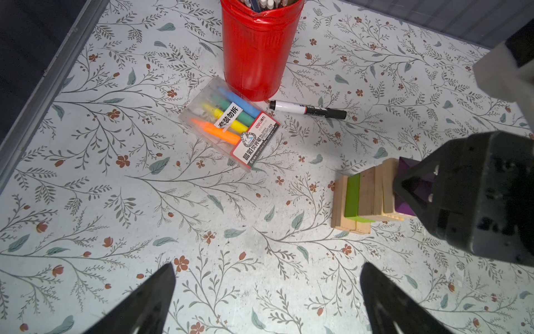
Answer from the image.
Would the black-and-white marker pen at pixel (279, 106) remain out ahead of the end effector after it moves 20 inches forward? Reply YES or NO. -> NO.
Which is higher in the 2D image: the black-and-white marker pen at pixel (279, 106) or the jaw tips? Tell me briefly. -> In the 2D image, the black-and-white marker pen at pixel (279, 106) appears higher than the jaw tips.
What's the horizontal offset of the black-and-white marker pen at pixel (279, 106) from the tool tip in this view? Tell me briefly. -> Approximately 1.0 inches to the right.
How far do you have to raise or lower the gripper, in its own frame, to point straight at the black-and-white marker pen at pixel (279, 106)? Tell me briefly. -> Shift 1.1 inches up to line up.
